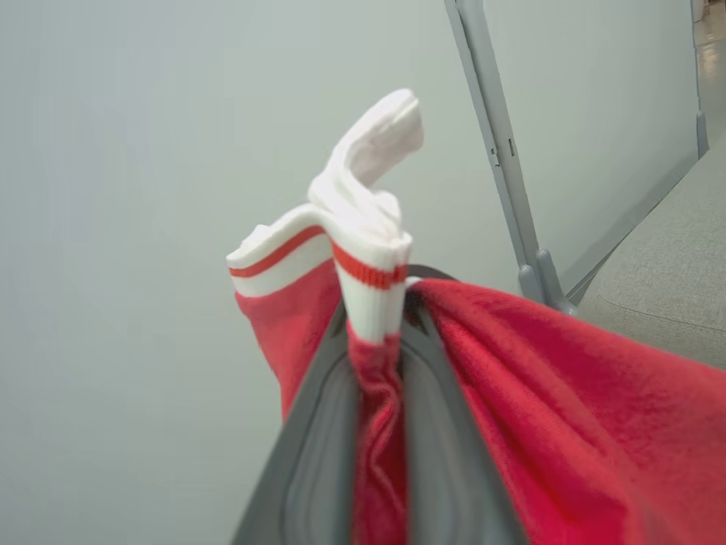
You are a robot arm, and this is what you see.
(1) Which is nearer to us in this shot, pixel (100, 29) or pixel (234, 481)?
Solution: pixel (100, 29)
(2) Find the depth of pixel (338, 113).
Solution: 19.9 inches
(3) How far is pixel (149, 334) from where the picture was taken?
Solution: 17.1 inches
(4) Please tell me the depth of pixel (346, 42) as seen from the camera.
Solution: 19.3 inches
